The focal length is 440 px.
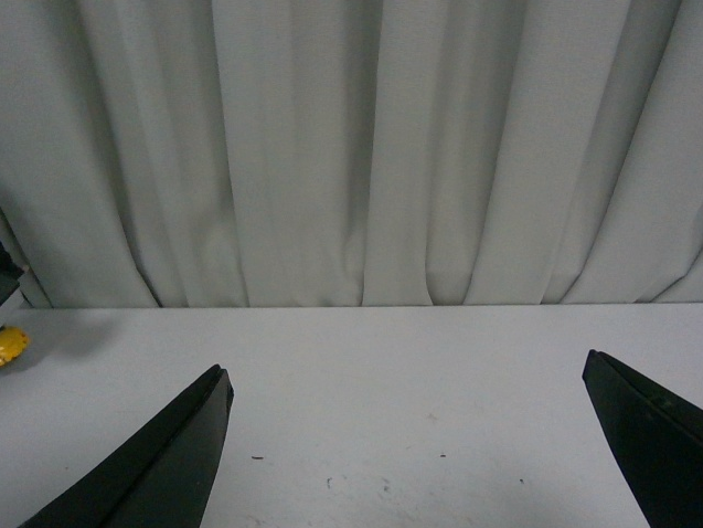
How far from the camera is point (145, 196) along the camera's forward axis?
48.7 centimetres

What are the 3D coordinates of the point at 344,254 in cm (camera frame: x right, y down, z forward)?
(-0.8, -1.1, 52.8)

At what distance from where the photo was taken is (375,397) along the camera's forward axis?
44.5cm

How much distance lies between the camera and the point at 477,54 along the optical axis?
0.40 meters

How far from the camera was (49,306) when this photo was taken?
1.908 feet

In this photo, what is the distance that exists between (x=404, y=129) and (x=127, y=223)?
336mm

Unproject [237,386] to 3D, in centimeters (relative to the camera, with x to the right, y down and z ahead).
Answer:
(-12.0, 12.9, 46.1)

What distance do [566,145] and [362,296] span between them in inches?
11.48

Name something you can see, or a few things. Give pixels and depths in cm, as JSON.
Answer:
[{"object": "yellow beetle toy", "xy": [11, 346], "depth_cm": 47.6}]

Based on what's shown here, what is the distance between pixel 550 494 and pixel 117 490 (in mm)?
379

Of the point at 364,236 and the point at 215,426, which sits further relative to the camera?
the point at 364,236

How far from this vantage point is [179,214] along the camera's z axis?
48.0 cm

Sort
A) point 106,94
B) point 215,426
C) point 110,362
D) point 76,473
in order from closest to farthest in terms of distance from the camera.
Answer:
point 215,426
point 76,473
point 106,94
point 110,362

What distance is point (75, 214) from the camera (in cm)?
48.3

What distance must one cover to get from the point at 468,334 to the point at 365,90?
0.30 meters

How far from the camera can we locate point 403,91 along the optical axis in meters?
0.40

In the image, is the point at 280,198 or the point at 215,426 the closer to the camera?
the point at 215,426

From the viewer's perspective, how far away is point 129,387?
18.09 inches
